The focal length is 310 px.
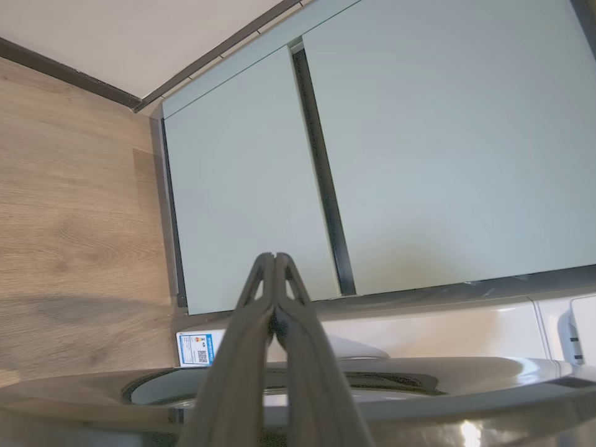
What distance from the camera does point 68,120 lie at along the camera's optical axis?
0.64 meters

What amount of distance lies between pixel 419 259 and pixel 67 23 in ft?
2.44

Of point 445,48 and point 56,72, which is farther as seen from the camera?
point 56,72

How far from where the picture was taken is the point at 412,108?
0.46 meters

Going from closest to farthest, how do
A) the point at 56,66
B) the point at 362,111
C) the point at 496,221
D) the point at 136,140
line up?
the point at 496,221 < the point at 362,111 < the point at 56,66 < the point at 136,140

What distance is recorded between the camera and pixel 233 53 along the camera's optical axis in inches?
25.04

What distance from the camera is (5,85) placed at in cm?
54.1

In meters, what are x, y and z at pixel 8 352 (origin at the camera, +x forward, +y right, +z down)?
(0.447, -0.472, 0.212)

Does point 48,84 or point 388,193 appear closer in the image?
point 388,193

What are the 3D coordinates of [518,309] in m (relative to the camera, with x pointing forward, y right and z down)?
(0.392, 0.274, 0.107)

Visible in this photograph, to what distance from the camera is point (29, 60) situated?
56.6 cm

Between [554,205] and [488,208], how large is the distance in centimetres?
6.9

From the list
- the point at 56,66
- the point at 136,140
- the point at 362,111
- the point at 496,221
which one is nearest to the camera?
the point at 496,221

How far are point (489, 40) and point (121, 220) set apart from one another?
0.77m

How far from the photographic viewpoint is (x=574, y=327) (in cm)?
36.7

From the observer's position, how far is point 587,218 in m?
0.36

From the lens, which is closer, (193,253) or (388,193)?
(388,193)

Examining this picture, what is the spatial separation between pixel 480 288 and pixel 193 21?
679 mm

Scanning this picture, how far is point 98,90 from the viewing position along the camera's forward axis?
0.70 meters

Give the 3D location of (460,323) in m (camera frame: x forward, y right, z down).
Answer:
(0.423, 0.218, 0.135)

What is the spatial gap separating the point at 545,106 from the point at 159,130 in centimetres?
88.0

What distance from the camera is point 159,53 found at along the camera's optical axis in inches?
24.70

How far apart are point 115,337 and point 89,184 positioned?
1.117ft
